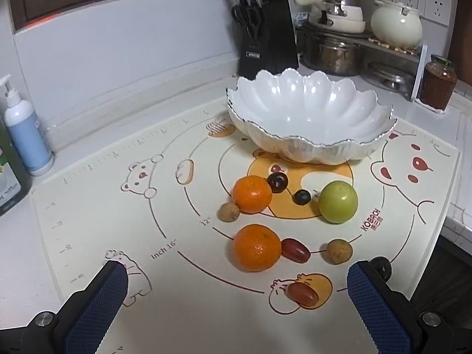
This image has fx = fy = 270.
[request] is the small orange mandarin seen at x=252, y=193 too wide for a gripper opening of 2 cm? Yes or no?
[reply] yes
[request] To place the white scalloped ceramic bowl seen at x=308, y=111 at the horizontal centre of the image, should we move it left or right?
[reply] left
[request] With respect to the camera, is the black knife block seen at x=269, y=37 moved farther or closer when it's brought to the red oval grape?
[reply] closer
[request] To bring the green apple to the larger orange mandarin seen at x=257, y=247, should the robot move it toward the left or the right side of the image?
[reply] left
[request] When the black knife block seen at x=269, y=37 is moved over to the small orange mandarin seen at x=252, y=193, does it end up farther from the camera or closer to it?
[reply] closer
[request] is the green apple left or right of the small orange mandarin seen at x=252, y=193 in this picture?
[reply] right
